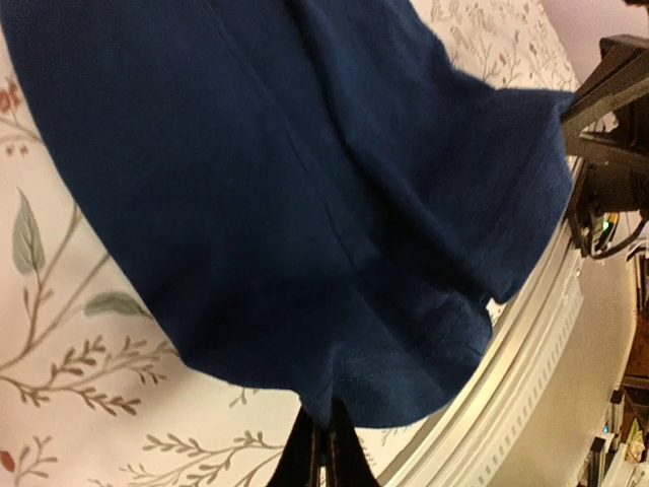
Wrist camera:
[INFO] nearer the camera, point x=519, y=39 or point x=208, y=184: point x=208, y=184
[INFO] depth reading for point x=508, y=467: 25 centimeters
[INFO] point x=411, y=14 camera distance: 18 centimeters
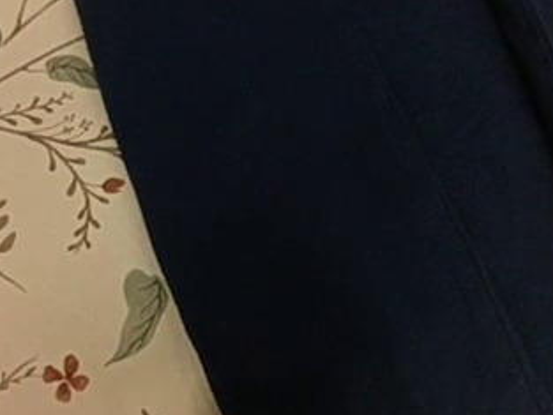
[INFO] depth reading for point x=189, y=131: 18 centimeters
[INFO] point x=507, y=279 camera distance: 18 centimeters
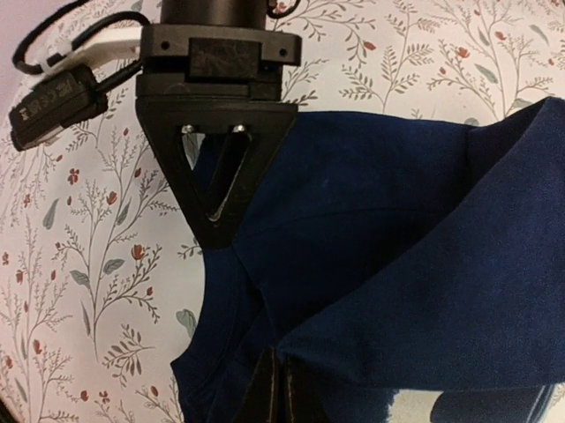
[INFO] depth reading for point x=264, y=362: 8 centimeters
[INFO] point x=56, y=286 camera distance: 21 centimeters
